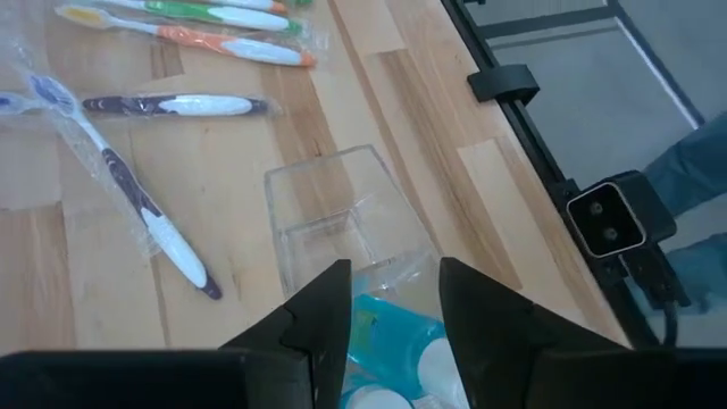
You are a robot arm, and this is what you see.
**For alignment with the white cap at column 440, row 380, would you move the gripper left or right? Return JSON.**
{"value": "right"}

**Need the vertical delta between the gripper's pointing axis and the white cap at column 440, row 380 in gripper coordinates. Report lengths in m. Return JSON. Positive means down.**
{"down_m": 0.055}

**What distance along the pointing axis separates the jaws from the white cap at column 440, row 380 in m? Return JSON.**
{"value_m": 0.013}

